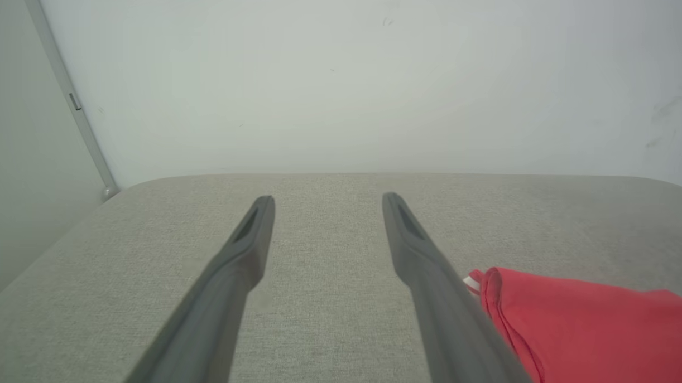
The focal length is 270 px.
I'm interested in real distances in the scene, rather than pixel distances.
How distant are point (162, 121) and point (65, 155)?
8.02 inches

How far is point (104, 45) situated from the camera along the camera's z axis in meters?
0.52

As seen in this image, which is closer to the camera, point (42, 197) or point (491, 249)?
point (491, 249)

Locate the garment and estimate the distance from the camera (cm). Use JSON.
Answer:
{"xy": [589, 325], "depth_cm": 21.7}

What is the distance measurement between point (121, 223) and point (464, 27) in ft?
2.21

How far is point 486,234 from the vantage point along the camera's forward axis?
34.2cm

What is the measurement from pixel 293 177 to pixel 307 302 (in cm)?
27.2

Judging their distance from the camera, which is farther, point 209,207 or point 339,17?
point 339,17

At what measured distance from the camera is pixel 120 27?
0.50 metres

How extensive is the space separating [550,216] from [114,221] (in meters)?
0.62

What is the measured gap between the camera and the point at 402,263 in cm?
8.2

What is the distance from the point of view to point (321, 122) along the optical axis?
2.026 feet

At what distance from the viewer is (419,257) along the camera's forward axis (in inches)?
2.92

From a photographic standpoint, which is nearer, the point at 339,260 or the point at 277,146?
the point at 339,260

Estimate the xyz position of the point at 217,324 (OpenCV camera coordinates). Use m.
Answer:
(-0.028, 0.030, 0.063)

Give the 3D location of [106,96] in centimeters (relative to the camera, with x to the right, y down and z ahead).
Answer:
(-51.4, -20.8, 57.6)

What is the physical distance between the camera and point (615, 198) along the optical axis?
1.433 ft

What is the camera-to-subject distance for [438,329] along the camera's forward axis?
0.06 m
